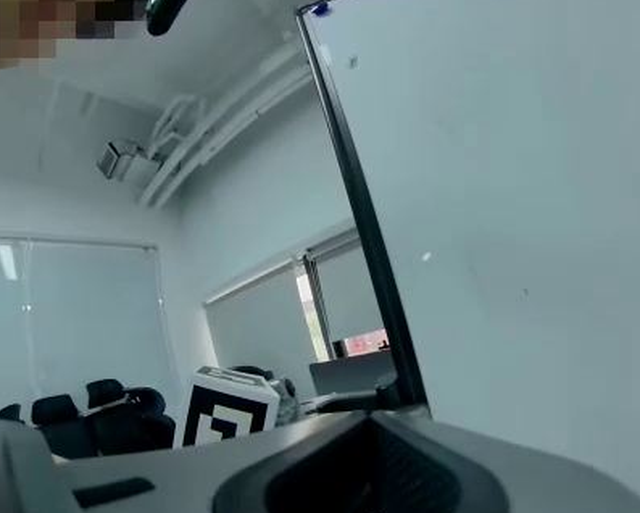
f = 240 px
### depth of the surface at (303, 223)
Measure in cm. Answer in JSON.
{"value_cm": 156.1}

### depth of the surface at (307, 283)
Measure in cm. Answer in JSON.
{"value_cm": 167.1}

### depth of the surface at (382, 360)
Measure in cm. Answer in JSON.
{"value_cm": 115.1}

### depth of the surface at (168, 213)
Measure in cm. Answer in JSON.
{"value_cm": 236.3}

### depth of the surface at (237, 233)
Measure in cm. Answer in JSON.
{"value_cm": 190.7}

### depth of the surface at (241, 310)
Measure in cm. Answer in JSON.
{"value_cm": 201.0}

